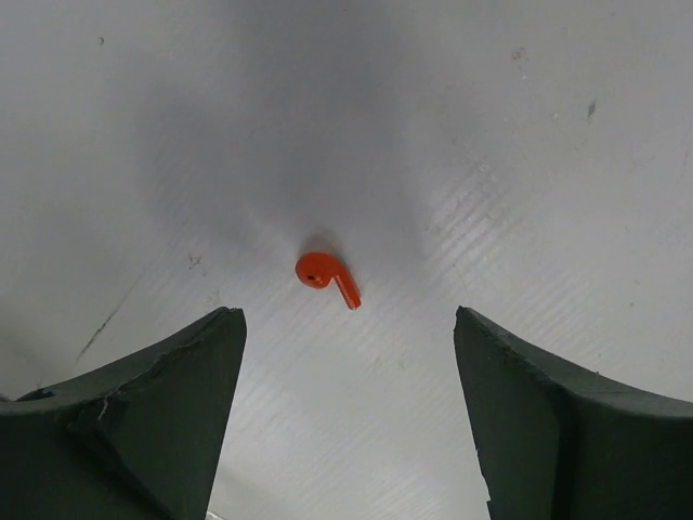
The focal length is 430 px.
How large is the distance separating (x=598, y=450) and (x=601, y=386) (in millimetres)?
23

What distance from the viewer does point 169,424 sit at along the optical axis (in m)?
0.090

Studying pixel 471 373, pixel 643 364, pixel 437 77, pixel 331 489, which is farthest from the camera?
pixel 331 489

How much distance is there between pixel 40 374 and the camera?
20.1cm

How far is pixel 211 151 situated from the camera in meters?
0.159

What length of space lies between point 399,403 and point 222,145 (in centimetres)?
14.3

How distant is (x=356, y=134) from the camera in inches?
6.19

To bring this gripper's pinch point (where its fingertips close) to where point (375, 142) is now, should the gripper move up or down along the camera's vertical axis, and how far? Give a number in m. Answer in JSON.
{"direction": "up", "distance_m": 0.063}

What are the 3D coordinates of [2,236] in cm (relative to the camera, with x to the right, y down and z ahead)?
(-14.2, -1.1, 17.3)

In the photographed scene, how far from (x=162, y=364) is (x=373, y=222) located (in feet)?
0.334

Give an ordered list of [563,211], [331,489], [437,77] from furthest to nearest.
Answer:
[331,489]
[563,211]
[437,77]

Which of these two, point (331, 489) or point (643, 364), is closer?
point (643, 364)

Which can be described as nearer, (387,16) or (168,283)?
(387,16)

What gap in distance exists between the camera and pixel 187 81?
149mm

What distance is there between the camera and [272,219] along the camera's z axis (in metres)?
0.170

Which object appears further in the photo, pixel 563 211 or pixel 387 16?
pixel 563 211

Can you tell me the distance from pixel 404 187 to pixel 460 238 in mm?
32

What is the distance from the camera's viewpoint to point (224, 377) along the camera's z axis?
12.7 cm

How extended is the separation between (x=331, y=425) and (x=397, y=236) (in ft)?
0.345

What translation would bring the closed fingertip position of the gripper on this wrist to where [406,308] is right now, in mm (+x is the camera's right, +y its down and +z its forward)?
(26, 1, 38)

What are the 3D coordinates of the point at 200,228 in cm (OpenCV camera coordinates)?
(-5.9, -1.5, 17.2)

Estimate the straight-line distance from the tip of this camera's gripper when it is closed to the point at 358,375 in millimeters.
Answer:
63

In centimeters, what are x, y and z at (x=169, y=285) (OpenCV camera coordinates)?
(-7.6, 0.9, 18.2)

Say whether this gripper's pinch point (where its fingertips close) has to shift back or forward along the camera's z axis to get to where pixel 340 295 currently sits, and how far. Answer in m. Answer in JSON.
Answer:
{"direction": "forward", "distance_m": 0.035}

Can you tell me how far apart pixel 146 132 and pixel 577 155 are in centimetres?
16.3

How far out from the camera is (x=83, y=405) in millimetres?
63

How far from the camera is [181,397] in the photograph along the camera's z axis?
0.314 feet
